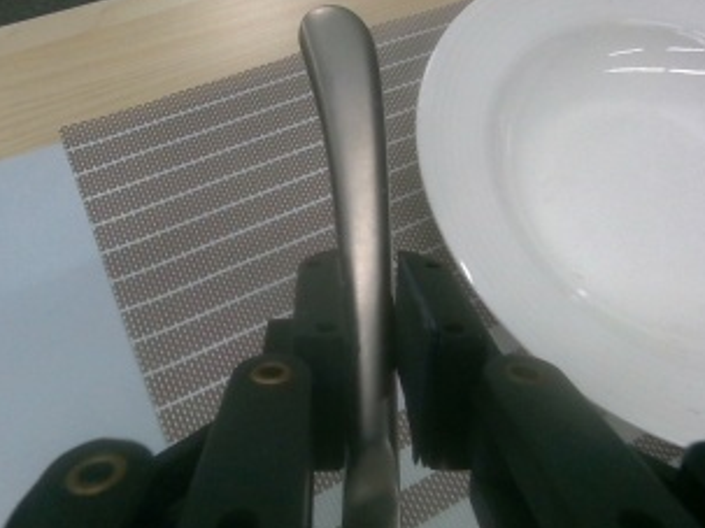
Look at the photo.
Q: Would you say the metal utensil handle at (357,194) lies more than 21 cm from where the camera is?
A: No
Q: What depth would a depth sensor at the camera report for point (203,138)? Use a full sentence.
A: The range from the camera to point (203,138) is 21.0 cm.
Q: Using depth, how far is the metal utensil handle at (357,194) from point (203,138)? Use a full sentence.
A: Measured point to point, the metal utensil handle at (357,194) and point (203,138) are 13.6 cm apart.
